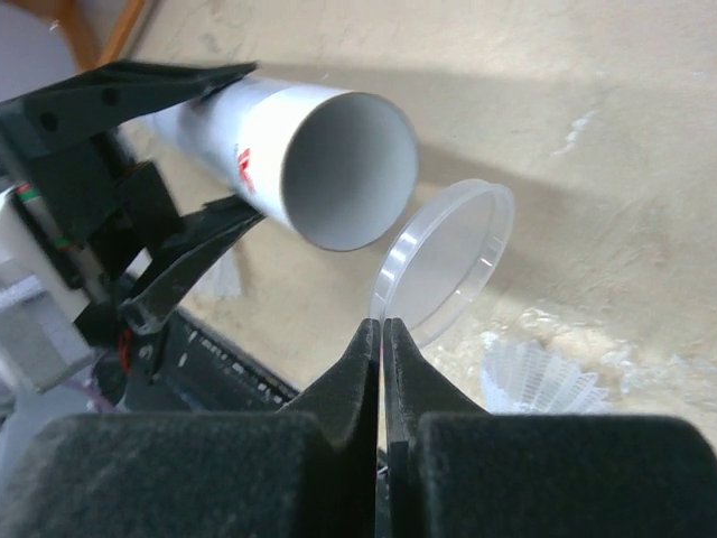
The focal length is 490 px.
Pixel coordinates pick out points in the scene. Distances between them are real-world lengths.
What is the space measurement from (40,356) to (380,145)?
0.490 ft

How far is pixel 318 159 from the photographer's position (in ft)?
0.66

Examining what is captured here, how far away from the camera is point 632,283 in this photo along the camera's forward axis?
0.24 metres

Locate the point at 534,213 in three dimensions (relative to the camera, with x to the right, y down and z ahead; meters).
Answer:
(0.101, -0.032, 0.272)

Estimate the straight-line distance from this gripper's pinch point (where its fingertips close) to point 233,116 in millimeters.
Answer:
131

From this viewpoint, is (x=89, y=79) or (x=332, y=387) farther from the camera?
(x=89, y=79)

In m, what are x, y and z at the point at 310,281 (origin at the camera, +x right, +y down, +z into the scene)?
(-0.037, 0.010, 0.384)

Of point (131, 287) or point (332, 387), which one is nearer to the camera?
point (332, 387)

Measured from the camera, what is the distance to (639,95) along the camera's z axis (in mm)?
240

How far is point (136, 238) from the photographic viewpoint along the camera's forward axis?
27.1 centimetres

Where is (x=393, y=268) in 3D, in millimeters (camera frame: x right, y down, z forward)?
(11, 0, 143)

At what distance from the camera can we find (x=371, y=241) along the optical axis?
0.693 feet

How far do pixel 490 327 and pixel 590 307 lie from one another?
5.9cm

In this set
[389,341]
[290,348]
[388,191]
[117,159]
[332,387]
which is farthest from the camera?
[290,348]

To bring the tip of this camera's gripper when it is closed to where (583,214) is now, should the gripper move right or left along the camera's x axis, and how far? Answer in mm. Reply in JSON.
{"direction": "right", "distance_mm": 113}

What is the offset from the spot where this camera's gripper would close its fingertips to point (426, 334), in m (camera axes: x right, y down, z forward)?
(0.017, 0.006, 0.025)

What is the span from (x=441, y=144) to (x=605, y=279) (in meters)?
0.13

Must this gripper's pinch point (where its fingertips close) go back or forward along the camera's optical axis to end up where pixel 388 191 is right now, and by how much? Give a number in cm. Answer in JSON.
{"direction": "forward", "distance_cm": 6.3}

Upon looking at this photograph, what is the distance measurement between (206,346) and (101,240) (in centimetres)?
23.0

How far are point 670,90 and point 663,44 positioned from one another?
0.95 inches

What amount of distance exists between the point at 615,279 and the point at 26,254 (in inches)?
10.70

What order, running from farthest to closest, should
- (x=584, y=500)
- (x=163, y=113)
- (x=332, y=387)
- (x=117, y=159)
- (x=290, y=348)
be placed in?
(x=290, y=348) → (x=163, y=113) → (x=117, y=159) → (x=332, y=387) → (x=584, y=500)

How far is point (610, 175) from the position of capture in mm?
247

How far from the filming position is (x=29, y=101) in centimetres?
19.1

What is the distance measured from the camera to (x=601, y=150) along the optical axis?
0.25 m

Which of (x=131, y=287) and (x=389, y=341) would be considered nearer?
(x=389, y=341)

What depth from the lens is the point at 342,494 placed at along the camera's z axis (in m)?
0.05
